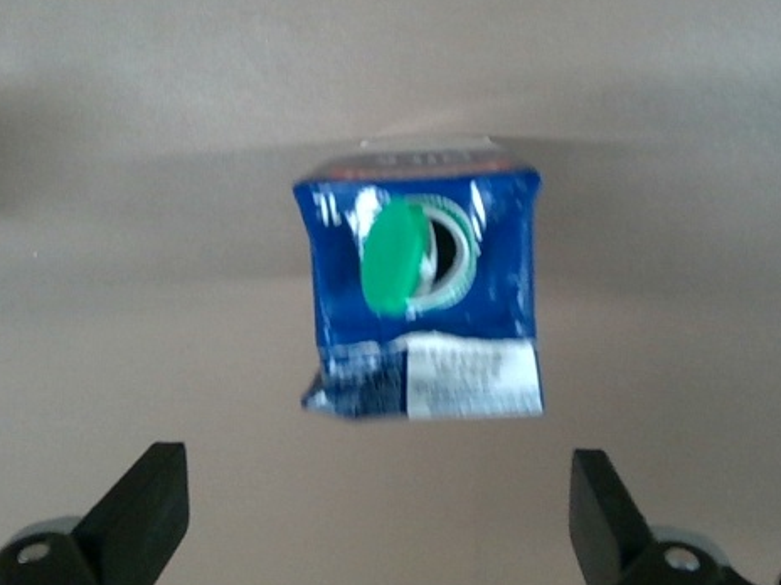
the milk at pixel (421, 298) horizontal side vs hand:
right
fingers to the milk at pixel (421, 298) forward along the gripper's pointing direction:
2.5 cm
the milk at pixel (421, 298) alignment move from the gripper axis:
right by 1.0 cm, up by 4.3 cm
